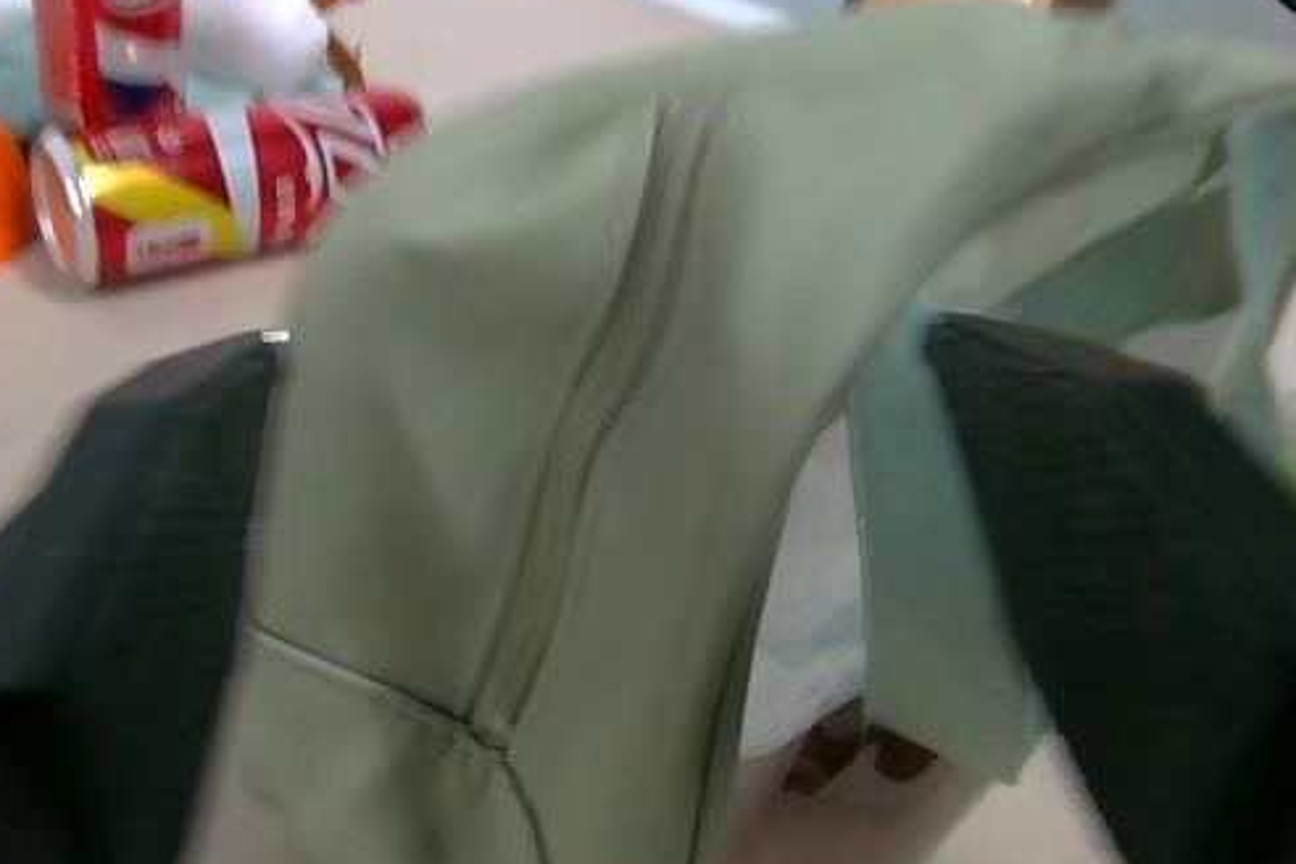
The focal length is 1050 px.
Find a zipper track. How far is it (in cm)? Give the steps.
Pixel: (612, 370)
Opposite edges: (499, 726), (697, 106)
Size in pixels = sqrt((697 - 499)^2 + (726 - 106)^2) = 651 px
True size ≈ 7.5 cm
Distance = focal length * true size / size in pixels = 1050 * 7.5 / 651 = 12.1 cm
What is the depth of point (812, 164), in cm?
11.1
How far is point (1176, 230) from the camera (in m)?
0.141
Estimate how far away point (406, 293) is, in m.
0.121
